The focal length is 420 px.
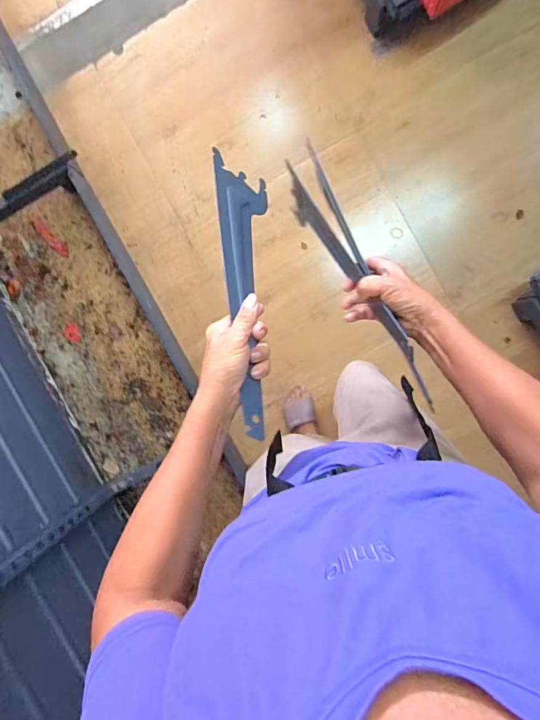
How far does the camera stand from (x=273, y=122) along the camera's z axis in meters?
1.209

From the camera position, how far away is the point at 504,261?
3.743 feet

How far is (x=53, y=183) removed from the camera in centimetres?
121.0

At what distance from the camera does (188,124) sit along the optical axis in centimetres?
123.6

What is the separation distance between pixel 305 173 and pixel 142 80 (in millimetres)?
556

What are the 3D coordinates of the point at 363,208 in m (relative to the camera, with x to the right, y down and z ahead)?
(0.273, -0.445, 1.242)

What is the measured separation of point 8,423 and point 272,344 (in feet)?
2.308

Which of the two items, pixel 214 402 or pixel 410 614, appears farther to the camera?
pixel 214 402

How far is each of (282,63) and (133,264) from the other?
70.3cm

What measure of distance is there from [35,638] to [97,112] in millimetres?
1328

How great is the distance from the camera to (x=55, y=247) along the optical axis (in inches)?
50.07

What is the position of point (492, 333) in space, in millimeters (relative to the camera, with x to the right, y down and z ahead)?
(624, -73, 1188)

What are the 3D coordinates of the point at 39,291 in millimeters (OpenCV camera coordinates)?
(-705, -209, 1293)

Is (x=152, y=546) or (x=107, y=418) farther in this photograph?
(x=107, y=418)

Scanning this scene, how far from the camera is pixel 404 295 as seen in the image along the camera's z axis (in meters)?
0.456

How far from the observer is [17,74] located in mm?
1226

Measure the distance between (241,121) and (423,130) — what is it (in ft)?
1.677

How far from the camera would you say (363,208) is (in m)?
1.243

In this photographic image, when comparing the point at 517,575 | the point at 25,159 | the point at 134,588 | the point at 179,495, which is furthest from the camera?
the point at 25,159

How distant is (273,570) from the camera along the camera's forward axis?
0.271 m

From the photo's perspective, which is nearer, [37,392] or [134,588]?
[134,588]

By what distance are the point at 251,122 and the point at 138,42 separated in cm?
40.4

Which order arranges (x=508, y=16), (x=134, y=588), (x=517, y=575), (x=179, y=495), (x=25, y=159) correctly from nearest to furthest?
(x=517, y=575) < (x=134, y=588) < (x=179, y=495) < (x=508, y=16) < (x=25, y=159)
